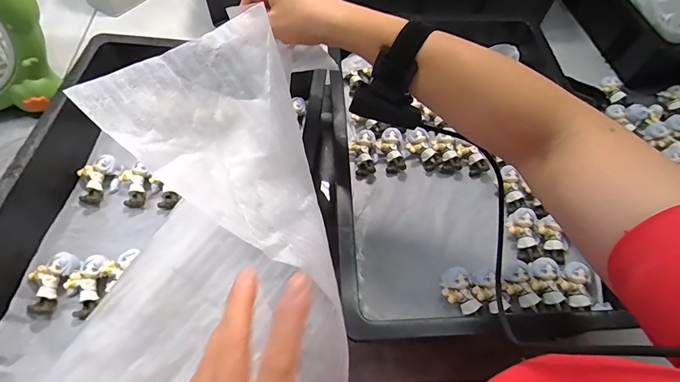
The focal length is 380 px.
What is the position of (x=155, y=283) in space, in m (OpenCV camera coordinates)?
(-0.145, 0.073, 0.295)

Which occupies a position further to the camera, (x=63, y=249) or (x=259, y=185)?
(x=63, y=249)

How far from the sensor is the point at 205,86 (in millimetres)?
293

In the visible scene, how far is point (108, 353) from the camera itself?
0.880 feet

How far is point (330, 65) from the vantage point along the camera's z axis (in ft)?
1.395

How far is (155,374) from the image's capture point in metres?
0.272

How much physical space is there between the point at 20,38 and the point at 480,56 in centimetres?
51.5

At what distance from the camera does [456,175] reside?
50.2 centimetres

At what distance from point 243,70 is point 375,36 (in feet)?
0.378

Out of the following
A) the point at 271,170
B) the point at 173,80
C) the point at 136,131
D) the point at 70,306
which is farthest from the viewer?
the point at 70,306

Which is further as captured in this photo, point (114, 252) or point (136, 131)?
point (114, 252)

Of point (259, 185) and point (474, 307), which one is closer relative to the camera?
point (259, 185)

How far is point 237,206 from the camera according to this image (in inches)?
10.47

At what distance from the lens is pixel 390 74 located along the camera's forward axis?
1.077 feet

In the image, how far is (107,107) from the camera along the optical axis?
0.238 m

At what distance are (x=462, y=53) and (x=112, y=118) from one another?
0.261m

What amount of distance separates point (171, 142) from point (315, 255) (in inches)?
5.09

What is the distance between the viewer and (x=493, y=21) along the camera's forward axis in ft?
1.817

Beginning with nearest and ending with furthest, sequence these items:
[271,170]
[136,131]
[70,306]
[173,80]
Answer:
[136,131] → [173,80] → [271,170] → [70,306]

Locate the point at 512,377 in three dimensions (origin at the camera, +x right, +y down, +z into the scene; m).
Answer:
(0.114, 0.123, 0.248)

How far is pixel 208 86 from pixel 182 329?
0.620 ft

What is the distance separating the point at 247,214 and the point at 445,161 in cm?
32.2

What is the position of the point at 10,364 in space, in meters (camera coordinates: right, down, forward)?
(-0.311, 0.164, 0.354)
